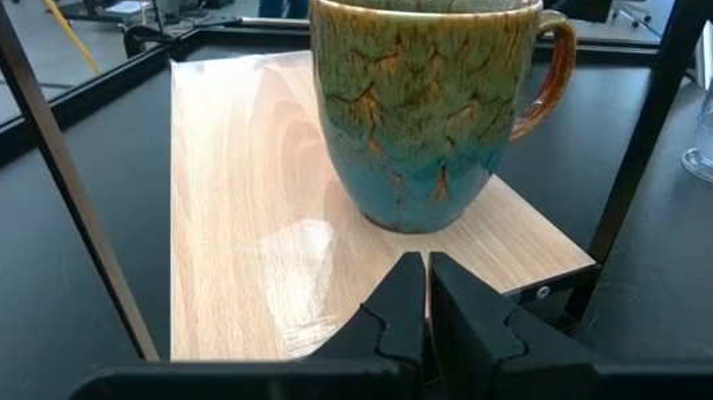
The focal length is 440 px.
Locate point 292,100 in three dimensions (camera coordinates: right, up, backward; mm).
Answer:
(-57, 90, -397)

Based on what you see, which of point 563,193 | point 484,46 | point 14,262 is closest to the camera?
point 484,46

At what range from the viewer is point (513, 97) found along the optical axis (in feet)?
0.610

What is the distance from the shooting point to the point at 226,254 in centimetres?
22.7

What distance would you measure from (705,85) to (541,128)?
0.285m

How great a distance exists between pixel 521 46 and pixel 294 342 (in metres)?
0.153

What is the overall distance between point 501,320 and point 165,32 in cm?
74.9

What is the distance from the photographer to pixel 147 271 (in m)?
0.292

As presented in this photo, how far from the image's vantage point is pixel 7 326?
0.258 meters

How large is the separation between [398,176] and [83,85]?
1.586 feet

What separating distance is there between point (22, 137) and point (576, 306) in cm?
50.4

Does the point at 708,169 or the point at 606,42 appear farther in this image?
the point at 606,42

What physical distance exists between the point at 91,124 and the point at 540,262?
478 mm

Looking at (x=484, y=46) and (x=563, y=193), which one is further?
(x=563, y=193)

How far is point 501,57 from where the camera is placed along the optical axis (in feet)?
0.549

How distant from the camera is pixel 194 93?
0.413m

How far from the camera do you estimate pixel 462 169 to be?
0.645ft

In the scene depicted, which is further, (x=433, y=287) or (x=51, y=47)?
(x=51, y=47)

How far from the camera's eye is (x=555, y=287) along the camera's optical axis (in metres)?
0.212

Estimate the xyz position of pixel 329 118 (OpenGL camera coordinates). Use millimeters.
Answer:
(-12, 38, -202)

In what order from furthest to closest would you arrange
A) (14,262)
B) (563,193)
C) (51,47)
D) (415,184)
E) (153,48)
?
(51,47) > (153,48) > (563,193) > (14,262) > (415,184)

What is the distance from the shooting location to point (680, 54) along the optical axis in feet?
0.508

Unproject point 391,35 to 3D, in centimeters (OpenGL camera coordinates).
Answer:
(1.3, 6.0, -15.9)
